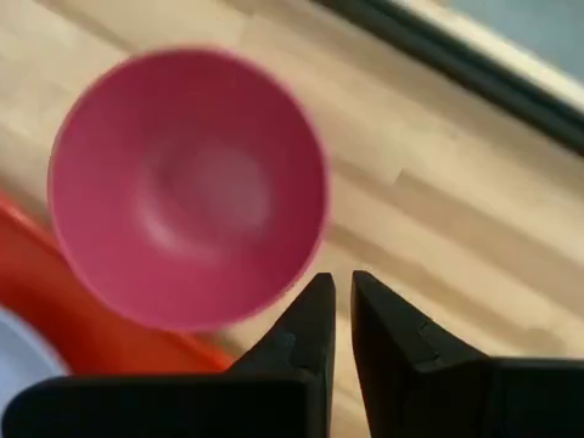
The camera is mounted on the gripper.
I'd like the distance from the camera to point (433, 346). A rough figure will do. 0.06 m.
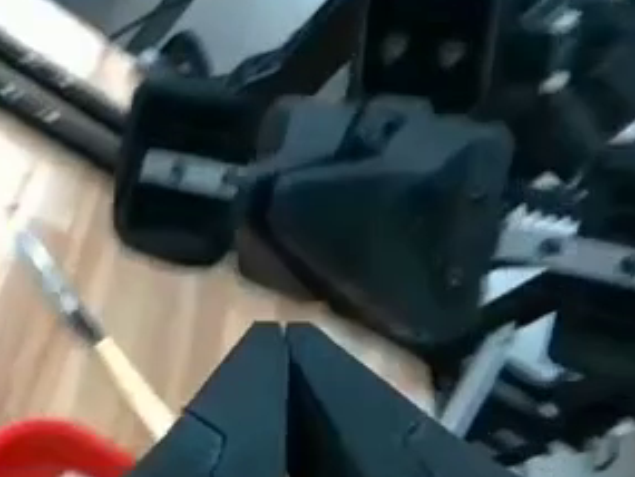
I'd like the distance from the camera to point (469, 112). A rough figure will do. 0.25 m.
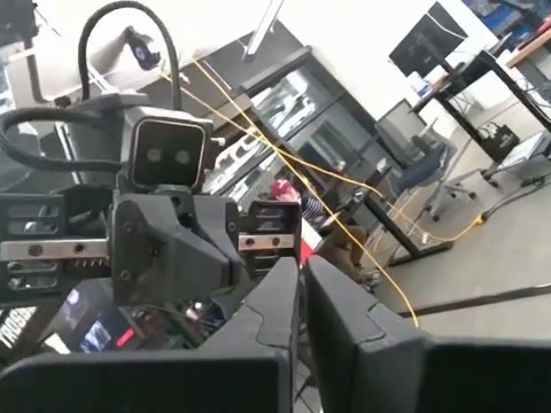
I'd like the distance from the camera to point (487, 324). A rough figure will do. 2.07 m.
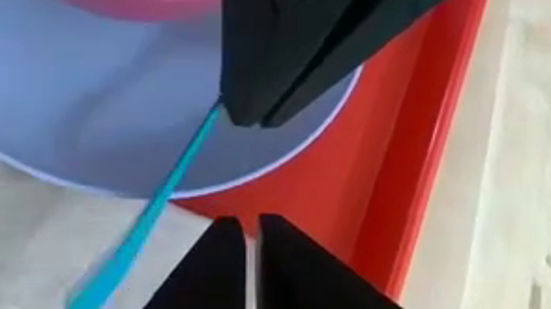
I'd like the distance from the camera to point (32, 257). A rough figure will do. 0.24 m.
